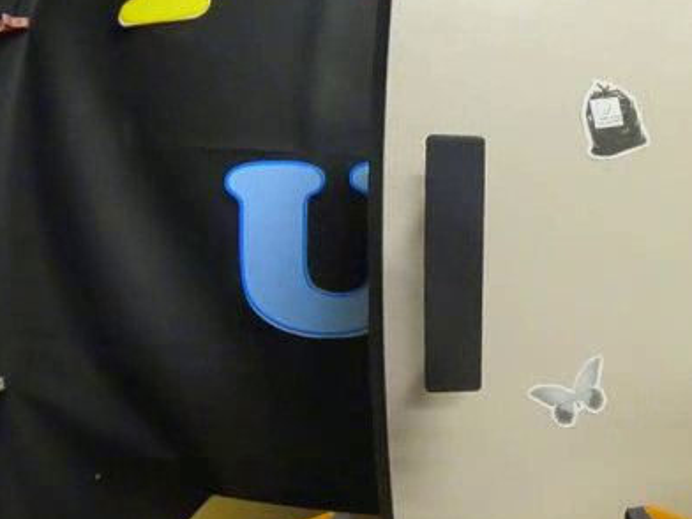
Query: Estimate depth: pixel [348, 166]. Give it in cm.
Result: Estimated at 89.0 centimeters.
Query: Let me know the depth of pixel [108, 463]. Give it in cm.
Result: Somewhere near 100.6 centimeters.
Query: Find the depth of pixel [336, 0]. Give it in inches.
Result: 34.5 inches from the camera.
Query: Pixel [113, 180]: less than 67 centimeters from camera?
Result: No.
